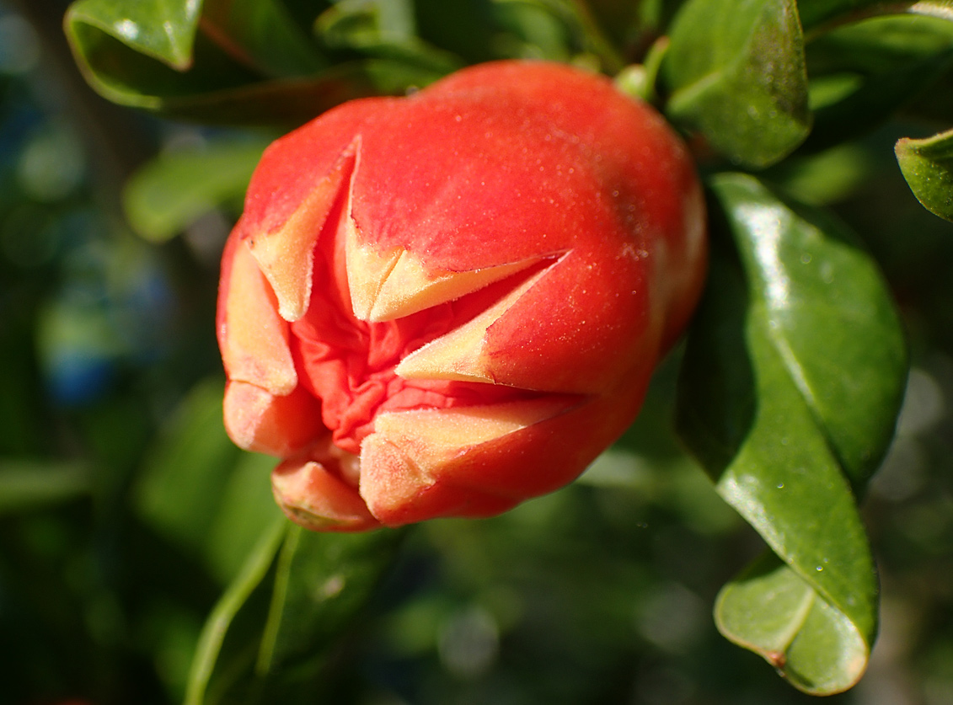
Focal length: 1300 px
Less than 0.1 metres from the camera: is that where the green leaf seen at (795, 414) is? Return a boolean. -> true
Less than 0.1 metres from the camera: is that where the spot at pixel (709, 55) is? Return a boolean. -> true
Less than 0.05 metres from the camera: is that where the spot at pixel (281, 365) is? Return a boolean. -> false
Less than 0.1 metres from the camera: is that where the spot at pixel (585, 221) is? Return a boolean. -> true
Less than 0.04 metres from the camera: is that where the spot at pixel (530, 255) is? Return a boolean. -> false
